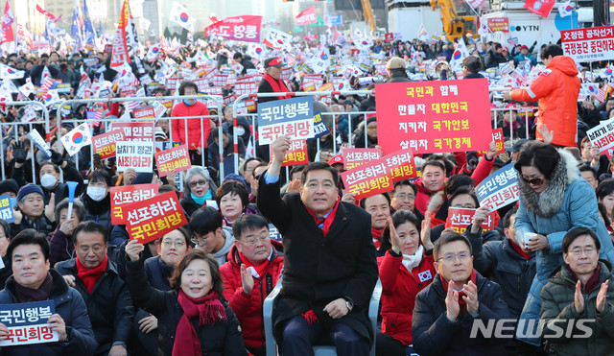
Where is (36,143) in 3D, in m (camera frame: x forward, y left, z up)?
(8.60, 2.83, 0.36)

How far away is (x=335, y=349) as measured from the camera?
15.9 ft

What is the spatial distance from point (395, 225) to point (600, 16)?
9.54 metres

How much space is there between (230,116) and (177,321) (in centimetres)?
761

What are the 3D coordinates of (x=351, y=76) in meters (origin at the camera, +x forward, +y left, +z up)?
(21.72, -1.18, 2.69)

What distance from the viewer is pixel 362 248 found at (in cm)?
500

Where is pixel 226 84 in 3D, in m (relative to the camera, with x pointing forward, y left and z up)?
(17.73, 1.73, 2.01)

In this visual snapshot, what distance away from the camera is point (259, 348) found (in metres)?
5.52

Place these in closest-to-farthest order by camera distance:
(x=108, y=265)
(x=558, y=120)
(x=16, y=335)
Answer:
1. (x=16, y=335)
2. (x=108, y=265)
3. (x=558, y=120)

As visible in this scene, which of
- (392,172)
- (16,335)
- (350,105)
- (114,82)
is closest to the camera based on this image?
(16,335)

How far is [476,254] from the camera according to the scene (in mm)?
5590

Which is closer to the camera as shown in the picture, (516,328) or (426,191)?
(516,328)

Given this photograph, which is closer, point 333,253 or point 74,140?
point 333,253

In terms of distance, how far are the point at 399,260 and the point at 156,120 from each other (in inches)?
210

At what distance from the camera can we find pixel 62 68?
857 inches

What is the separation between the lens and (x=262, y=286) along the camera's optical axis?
549 centimetres

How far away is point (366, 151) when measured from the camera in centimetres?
778

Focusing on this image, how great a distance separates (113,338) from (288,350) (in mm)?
1520

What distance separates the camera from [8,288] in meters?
5.18

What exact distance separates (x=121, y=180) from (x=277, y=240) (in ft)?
7.84

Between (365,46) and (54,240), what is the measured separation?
88.5ft

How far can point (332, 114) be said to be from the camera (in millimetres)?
9266

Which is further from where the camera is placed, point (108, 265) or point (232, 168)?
point (232, 168)
